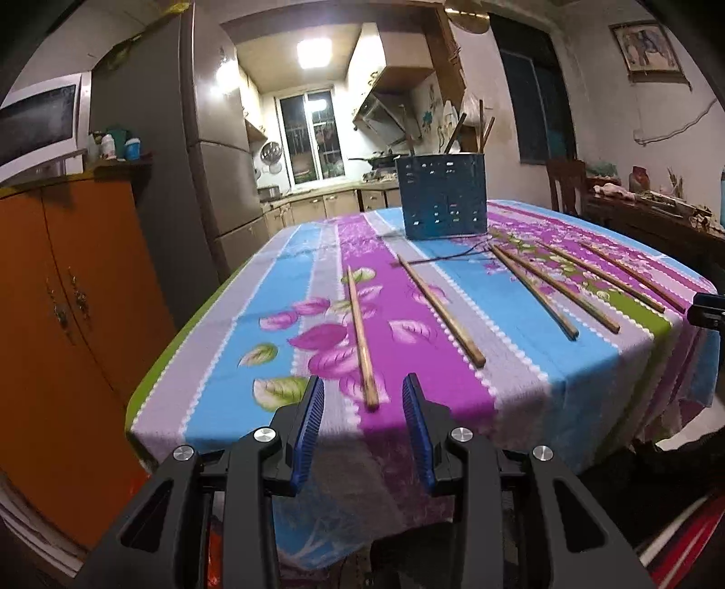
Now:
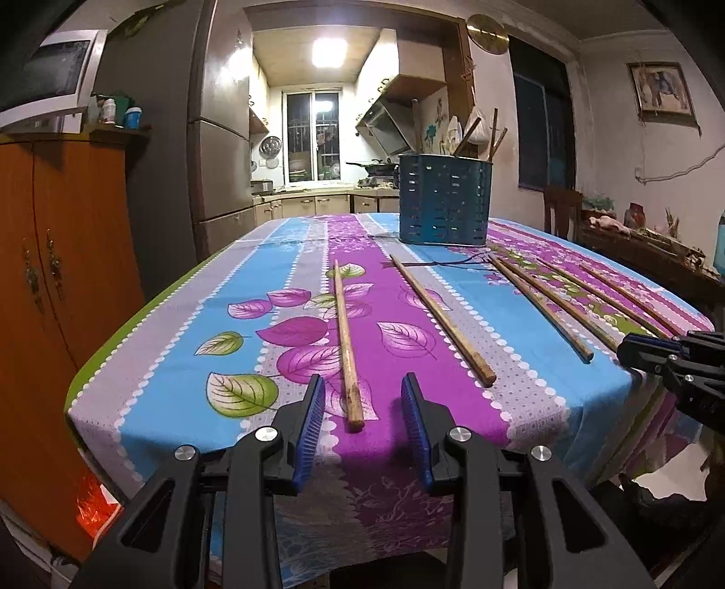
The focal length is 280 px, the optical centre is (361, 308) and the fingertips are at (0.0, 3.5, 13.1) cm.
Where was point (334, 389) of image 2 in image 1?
[355, 380]
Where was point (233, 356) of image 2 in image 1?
[271, 363]
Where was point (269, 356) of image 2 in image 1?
[301, 360]
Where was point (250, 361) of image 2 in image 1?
[286, 366]
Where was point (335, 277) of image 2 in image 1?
[349, 283]
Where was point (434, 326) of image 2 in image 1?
[436, 320]
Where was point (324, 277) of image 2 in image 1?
[340, 283]
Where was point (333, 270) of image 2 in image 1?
[347, 276]
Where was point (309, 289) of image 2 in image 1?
[327, 297]
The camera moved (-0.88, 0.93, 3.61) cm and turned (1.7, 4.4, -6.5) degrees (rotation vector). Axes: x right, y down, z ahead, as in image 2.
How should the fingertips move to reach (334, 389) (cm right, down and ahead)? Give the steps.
Match in image 1: (355, 380)
Lens distortion: small
Without the rotation = (355, 380) rotated by (-1.7, -4.4, 6.5) degrees = (325, 387)
Disparity in x = 325 - 334 = -9 px, too small to triangulate
Depth by eye: about 13.8 cm
Right of the camera = (x - centre x) * depth / focal length = (334 - 361) * 13.8 / 280 = -1.3 cm
Down from the camera = (y - centre y) * depth / focal length = (389 - 308) * 13.8 / 280 = 4.0 cm
Offset = (right, down, depth) - fingertips = (-1.3, 4.0, 13.8) - (0.0, 3.5, 13.1) = (-1.3, 0.5, 0.7) cm
Between the fingers? maybe
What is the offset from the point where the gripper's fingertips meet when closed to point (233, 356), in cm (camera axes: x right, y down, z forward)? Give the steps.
Match in image 1: (271, 363)
Lens distortion: small
Without the rotation = (271, 363) rotated by (-1.7, -4.4, 6.5) degrees = (240, 361)
Disparity in x = 240 - 233 = 7 px, too small to triangulate
Depth by eye: about 16.2 cm
Right of the camera: about -8.1 cm
Down from the camera: about 3.1 cm
Offset = (right, down, depth) - fingertips = (-8.1, 3.1, 16.2) - (0.0, 3.5, 13.1) = (-8.1, -0.4, 3.1) cm
Between the fingers? no
